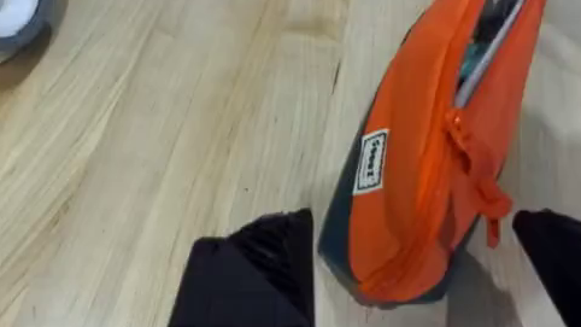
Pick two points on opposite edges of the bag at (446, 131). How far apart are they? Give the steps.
Real span ≈ 16.8 cm
Edge pixels: (386, 301), (493, 2)
Apparent span = √((493 - 386)² + (301 - 2)²) = 318 px
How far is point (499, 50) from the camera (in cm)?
22.6
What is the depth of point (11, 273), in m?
0.234
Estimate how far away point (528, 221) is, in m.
0.180
